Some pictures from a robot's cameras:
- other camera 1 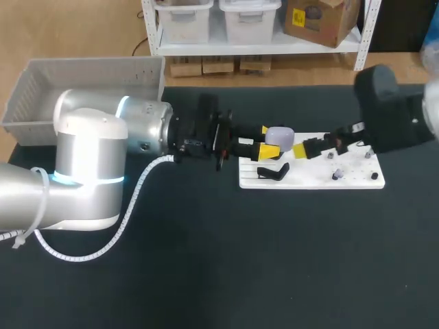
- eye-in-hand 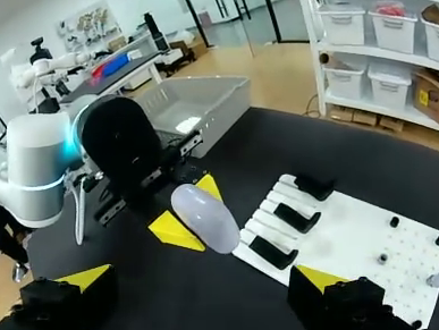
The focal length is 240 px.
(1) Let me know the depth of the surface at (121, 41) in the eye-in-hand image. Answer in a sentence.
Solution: Looking through the camera, the surface at (121, 41) in the eye-in-hand image is about 399.8 centimeters away.
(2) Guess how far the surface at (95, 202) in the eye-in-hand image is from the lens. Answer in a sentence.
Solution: The surface at (95, 202) in the eye-in-hand image sits 51.9 centimeters from the camera.
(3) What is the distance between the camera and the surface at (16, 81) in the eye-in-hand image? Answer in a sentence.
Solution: The camera sees the surface at (16, 81) in the eye-in-hand image at a depth of 120.7 centimeters.
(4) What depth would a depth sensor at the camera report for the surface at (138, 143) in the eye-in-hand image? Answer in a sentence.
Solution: Measured from the camera, the surface at (138, 143) in the eye-in-hand image is 22.2 centimeters away.
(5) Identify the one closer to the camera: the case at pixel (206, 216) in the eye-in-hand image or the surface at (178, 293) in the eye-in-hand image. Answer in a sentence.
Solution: Out of the case at pixel (206, 216) in the eye-in-hand image and the surface at (178, 293) in the eye-in-hand image, closest to the camera is the case at pixel (206, 216) in the eye-in-hand image.
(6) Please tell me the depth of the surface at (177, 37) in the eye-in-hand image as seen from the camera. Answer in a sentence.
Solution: The scene depth at the surface at (177, 37) in the eye-in-hand image is 387.9 centimeters.
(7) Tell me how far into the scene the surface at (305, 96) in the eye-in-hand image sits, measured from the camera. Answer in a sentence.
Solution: The surface at (305, 96) in the eye-in-hand image sits 199.9 centimeters from the camera.
